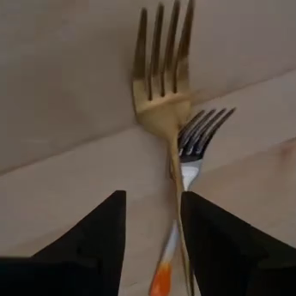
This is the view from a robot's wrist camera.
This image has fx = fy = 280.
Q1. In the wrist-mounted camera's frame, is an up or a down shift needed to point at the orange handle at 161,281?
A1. To face the orange handle at 161,281 head-on, the arm should shift in its camera frame down.

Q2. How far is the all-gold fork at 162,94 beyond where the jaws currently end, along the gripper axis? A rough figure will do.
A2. The fingertips would draw level with the all-gold fork at 162,94 after a forward move of 3 centimeters.

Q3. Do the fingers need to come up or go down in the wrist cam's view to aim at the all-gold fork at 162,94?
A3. Per the wrist feed, pointing the jaws at the all-gold fork at 162,94 needs a move up.

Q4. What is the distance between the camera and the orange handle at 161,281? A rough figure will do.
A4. From where the picture was taken, the orange handle at 161,281 is about 22 centimeters away.

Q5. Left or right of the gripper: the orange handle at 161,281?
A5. In this image, the orange handle at 161,281 sits on the gripper's right.

